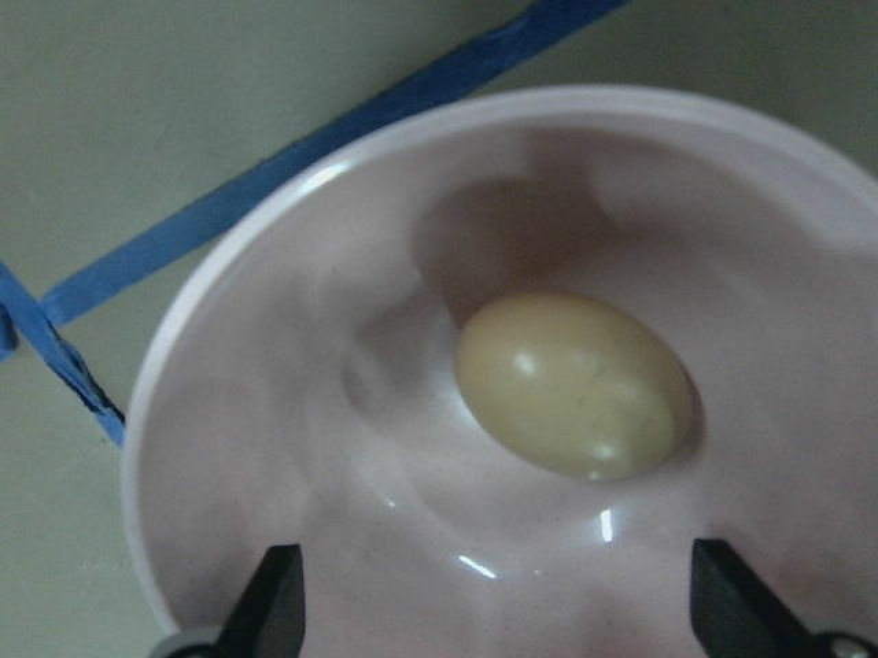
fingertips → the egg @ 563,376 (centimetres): 5.5
